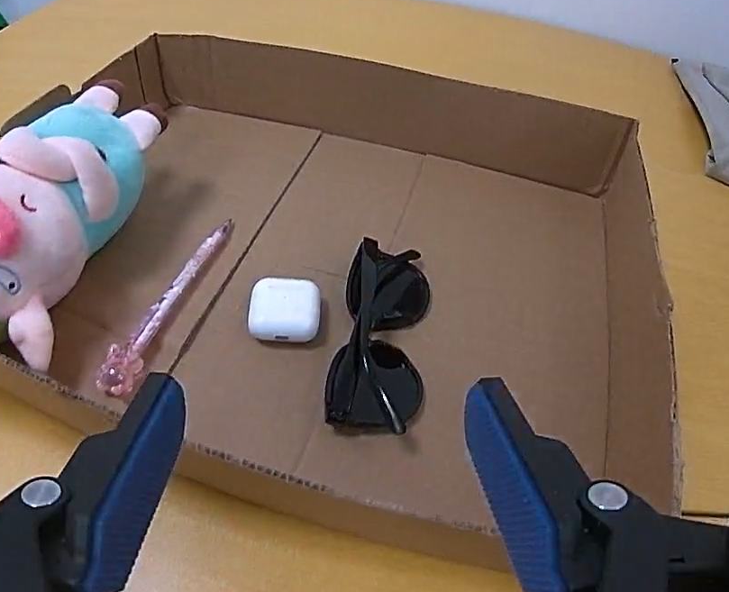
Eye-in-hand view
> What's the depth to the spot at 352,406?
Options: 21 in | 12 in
12 in
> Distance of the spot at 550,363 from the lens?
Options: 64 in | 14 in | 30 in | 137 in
14 in
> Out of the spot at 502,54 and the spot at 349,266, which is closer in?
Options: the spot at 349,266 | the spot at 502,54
the spot at 349,266
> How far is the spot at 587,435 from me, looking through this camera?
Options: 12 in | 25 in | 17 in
12 in
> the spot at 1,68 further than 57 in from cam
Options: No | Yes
No
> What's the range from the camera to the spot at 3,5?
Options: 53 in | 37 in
37 in
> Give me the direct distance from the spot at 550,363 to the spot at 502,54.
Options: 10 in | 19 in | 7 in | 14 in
19 in
